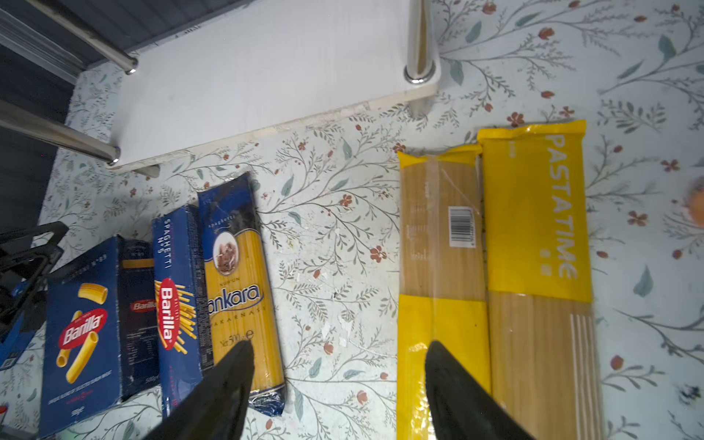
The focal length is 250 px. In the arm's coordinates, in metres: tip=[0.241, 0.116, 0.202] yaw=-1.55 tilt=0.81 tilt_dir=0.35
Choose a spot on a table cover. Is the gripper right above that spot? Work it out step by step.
Table cover: at (343, 236)
Going straight down, the gripper lands at: (394, 314)
Offset right in the picture ≈ -0.055 m
Offset up in the picture ≈ 0.084 m
Picture right, in the arm's axes = (cos(yaw), sin(yaw)) = (cos(-1.55), sin(-1.55)) = (0.021, -1.000)
Picture up, in the arm's axes = (-sin(yaw), cos(yaw)) = (1.000, 0.021)
Move = offset right × picture right + offset up × picture up = -0.055 × (0.021, -1.000) + 0.084 × (1.000, 0.021) = (0.083, 0.057) m
Goal = tip + move = (0.241, 0.116) + (0.083, 0.057) = (0.324, 0.173) m
Length of the move = √(0.083² + 0.057²) = 0.101 m
Lined up (within 0.02 m)? 0.101 ≥ 0.02, so no
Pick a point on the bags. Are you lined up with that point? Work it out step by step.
Bags: at (532, 212)
Going straight down, the gripper lands at: (394, 314)
Offset right in the picture ≈ 0.135 m
Offset up in the picture ≈ 0.085 m
Picture right, in the arm's axes = (cos(yaw), sin(yaw)) = (cos(-1.55), sin(-1.55)) = (0.021, -1.000)
Picture up, in the arm's axes = (-sin(yaw), cos(yaw)) = (1.000, 0.021)
Move = offset right × picture right + offset up × picture up = 0.135 × (0.021, -1.000) + 0.085 × (1.000, 0.021) = (0.088, -0.133) m
Goal = tip + move = (0.241, 0.116) + (0.088, -0.133) = (0.329, -0.017) m
Length of the move = √(0.088² + (-0.133)²) = 0.159 m
Lined up (within 0.02 m)? 0.159 ≥ 0.02, so no
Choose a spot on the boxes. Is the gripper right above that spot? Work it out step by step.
Boxes: at (83, 324)
Going straight down, the gripper lands at: (394, 314)
Offset right in the picture ≈ -0.387 m
Offset up in the picture ≈ -0.013 m
Picture right, in the arm's axes = (cos(yaw), sin(yaw)) = (cos(-1.55), sin(-1.55)) = (0.021, -1.000)
Picture up, in the arm's axes = (-sin(yaw), cos(yaw)) = (1.000, 0.021)
Move = offset right × picture right + offset up × picture up = -0.387 × (0.021, -1.000) + (-0.013) × (1.000, 0.021) = (-0.021, 0.387) m
Goal = tip + move = (0.241, 0.116) + (-0.021, 0.387) = (0.220, 0.503) m
Length of the move = √((-0.021)² + 0.387²) = 0.388 m
Lined up (within 0.02 m)? 0.388 ≥ 0.02, so no
